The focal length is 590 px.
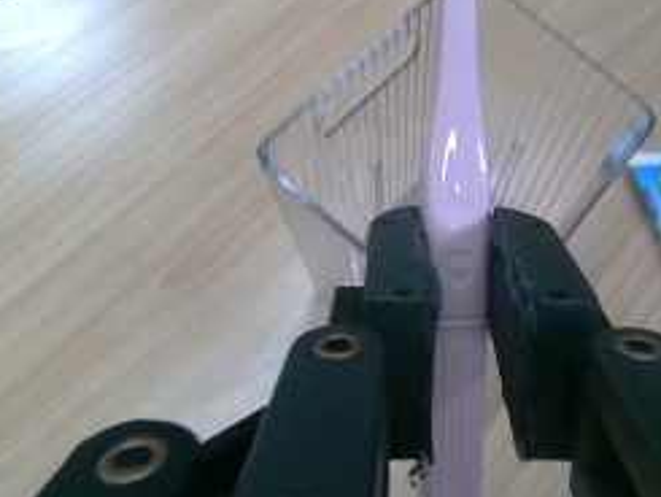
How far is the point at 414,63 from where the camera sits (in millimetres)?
226

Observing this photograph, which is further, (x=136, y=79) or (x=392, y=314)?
(x=136, y=79)

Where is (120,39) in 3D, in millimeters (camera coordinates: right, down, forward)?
(-120, -121, 364)

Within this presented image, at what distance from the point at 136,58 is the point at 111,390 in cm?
19.0

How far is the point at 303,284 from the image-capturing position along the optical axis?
0.950 ft

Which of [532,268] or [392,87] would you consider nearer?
[532,268]

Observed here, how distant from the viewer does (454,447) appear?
0.344 feet

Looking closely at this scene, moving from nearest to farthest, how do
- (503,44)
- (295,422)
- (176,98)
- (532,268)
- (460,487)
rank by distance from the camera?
1. (295,422)
2. (532,268)
3. (460,487)
4. (503,44)
5. (176,98)

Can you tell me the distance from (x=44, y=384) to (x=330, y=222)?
0.176m

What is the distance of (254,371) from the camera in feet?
0.898

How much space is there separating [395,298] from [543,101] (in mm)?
179

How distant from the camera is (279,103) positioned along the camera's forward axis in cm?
33.7

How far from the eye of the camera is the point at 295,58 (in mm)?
351

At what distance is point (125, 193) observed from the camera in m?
0.319

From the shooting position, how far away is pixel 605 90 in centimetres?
20.1

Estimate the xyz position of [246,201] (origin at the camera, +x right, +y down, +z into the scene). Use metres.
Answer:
(-0.042, -0.024, 0.312)

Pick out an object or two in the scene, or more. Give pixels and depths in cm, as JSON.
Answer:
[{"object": "cup", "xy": [576, 120], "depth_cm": 22.3}, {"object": "toothbrush", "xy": [454, 147], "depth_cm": 10.1}]
